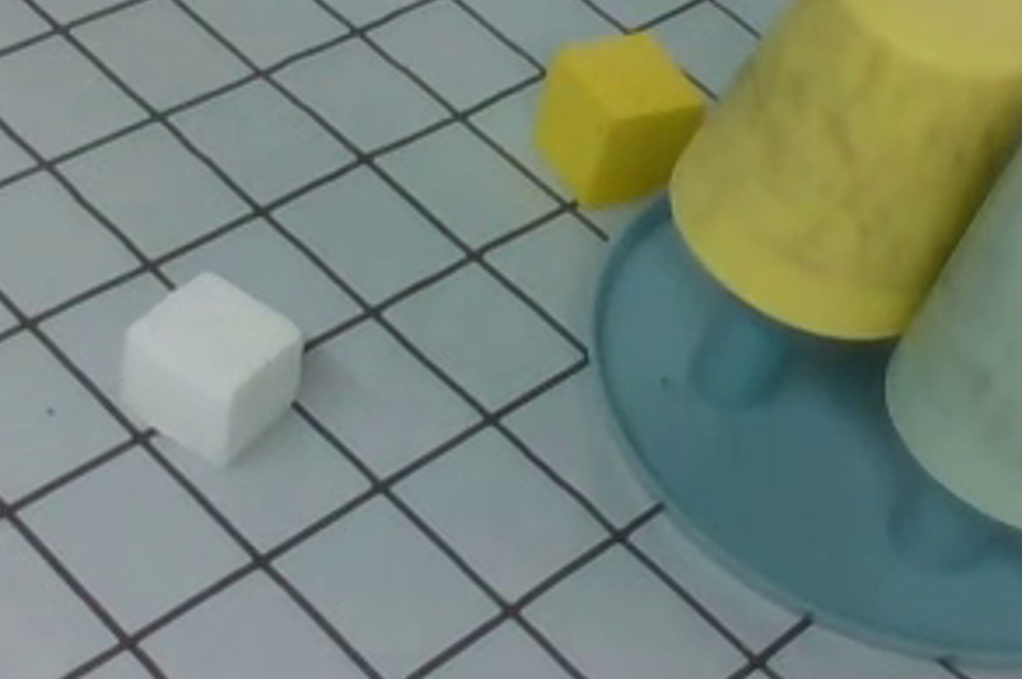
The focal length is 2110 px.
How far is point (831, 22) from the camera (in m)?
0.49
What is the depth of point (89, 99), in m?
0.62
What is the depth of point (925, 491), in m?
0.54
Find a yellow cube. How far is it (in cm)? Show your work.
Position in the image: (624, 113)
Opposite edges: (555, 167), (678, 63)
Apparent span = √((678 - 555)² + (167 - 63)²) = 161 px
Actual span ≈ 4.8 cm
Depth = focal length · actual span / apparent span = 2110 · 4.8 / 161 = 62.9 cm
